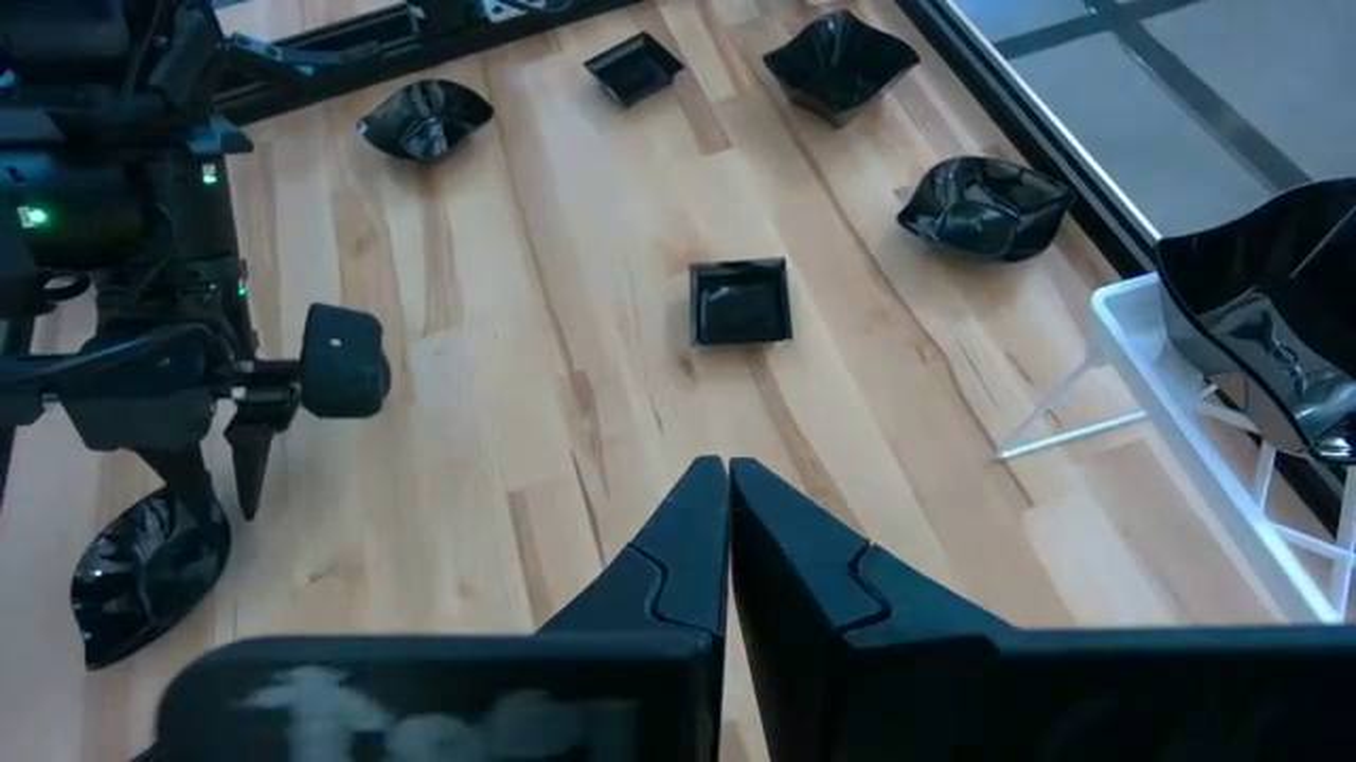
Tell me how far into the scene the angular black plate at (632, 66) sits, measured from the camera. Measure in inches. 21.9 inches from the camera.
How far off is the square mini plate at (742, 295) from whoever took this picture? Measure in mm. I'd say 444 millimeters.
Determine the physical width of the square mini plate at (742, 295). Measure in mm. I'd estimate 63 millimeters.
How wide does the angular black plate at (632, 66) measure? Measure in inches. Around 2.3 inches, I'd say.
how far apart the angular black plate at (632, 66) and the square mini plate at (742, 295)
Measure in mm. Around 240 millimeters, point to point.
